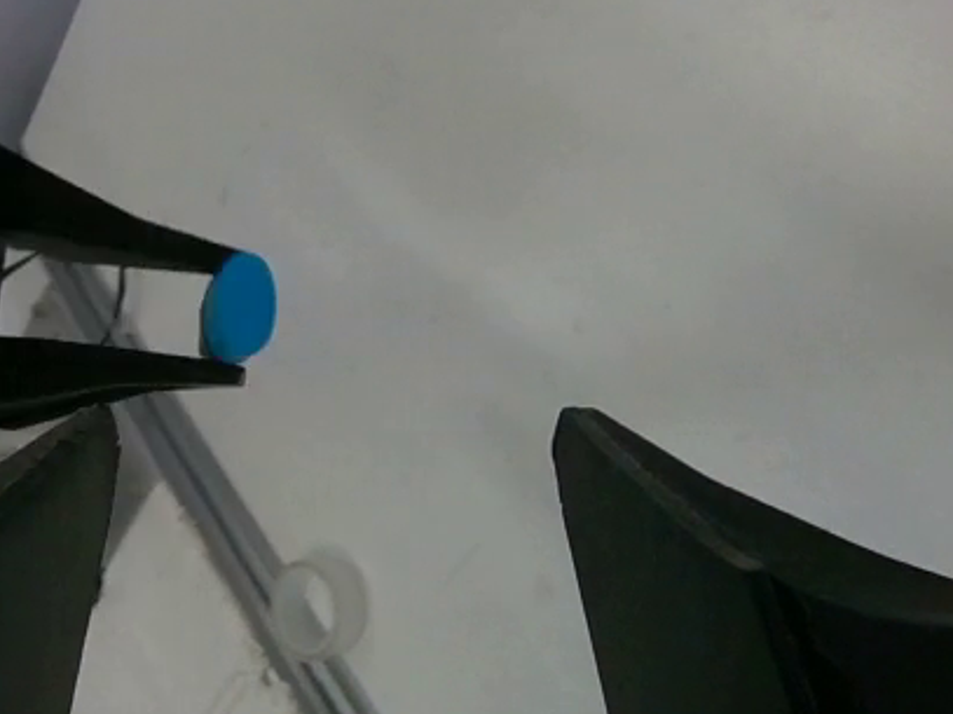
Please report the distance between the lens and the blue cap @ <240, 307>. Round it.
Somewhere near 25 centimeters.
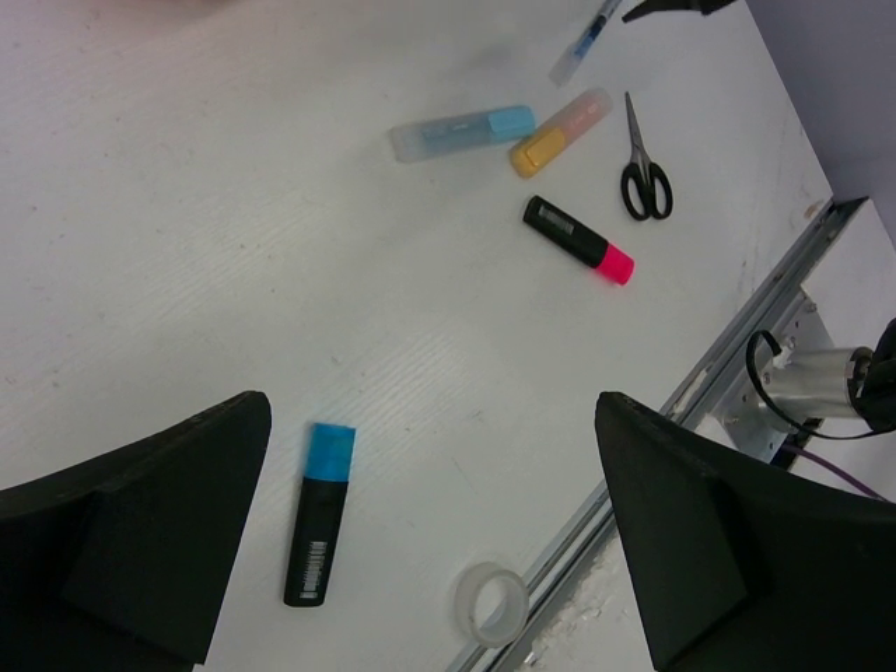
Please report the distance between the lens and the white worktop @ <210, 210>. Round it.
Somewhere near 31 centimeters.
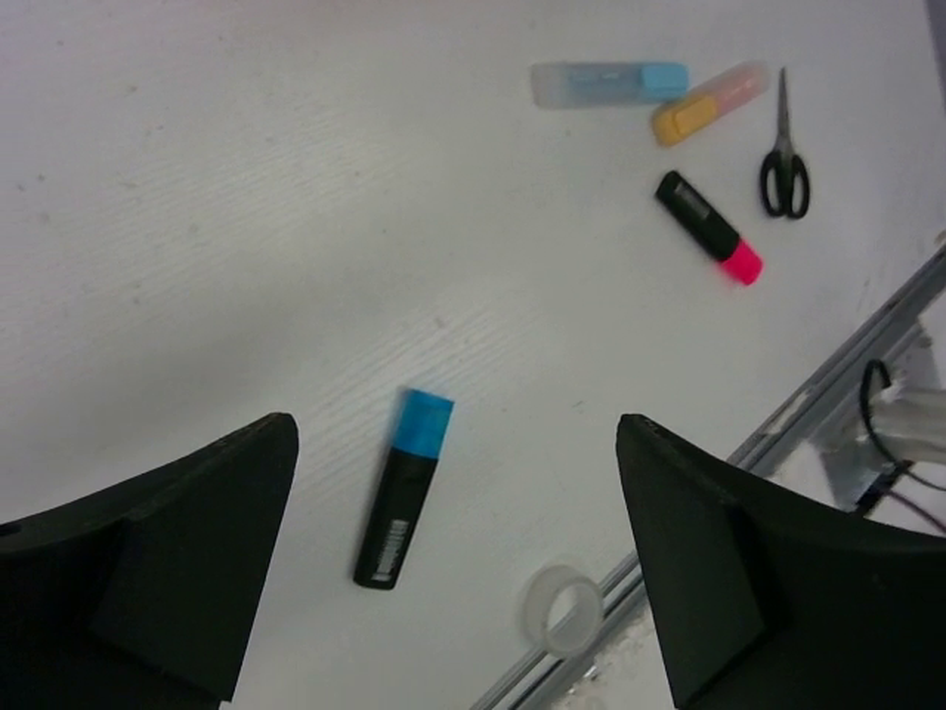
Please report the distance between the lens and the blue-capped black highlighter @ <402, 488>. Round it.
Somewhere near 30 centimeters.
